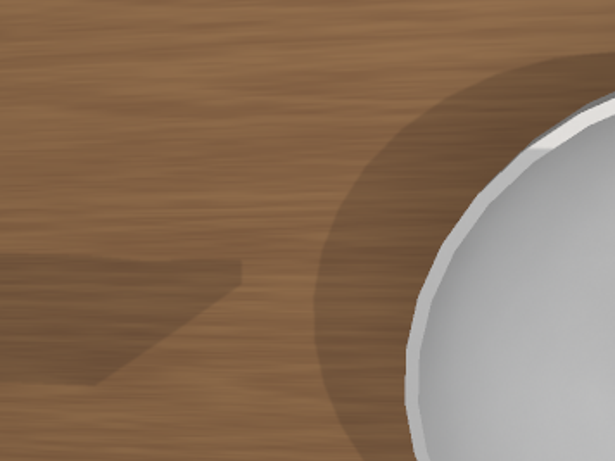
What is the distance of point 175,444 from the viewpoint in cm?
32.6

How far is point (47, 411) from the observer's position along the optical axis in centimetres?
33.3

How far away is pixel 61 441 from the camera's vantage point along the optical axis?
1.105 ft

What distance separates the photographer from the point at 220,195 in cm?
28.5

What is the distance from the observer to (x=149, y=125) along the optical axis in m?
0.282

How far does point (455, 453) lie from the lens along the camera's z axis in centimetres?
25.4

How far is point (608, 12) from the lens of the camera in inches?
9.34
